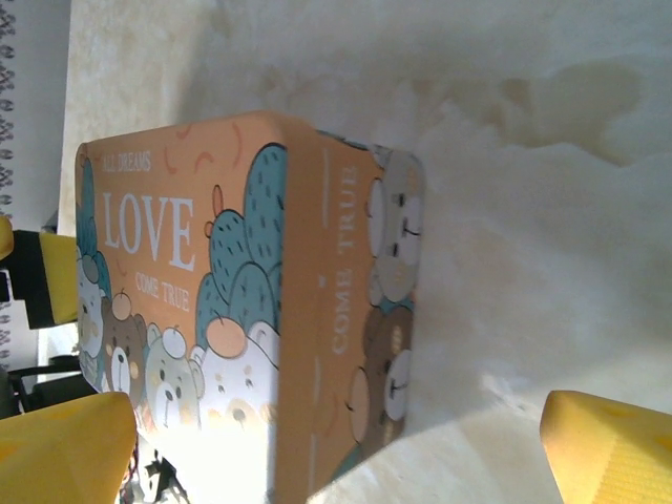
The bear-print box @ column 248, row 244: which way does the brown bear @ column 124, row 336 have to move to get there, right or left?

right

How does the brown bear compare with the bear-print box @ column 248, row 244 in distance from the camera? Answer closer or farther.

farther

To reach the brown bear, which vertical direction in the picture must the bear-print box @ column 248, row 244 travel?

down

